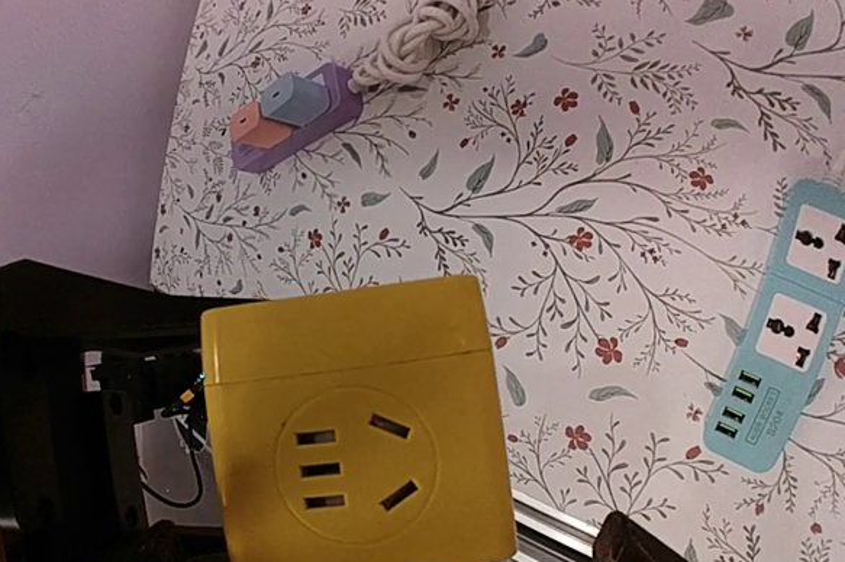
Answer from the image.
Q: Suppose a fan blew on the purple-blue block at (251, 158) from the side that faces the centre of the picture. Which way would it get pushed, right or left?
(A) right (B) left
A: (B) left
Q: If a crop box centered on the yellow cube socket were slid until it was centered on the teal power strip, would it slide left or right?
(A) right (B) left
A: (A) right
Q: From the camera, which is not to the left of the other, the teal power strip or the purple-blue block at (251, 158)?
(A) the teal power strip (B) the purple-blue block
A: (A) the teal power strip
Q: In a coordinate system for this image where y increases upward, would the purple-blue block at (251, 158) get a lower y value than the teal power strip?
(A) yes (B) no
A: (B) no
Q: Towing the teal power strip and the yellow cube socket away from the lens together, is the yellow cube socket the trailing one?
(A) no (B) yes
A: (B) yes
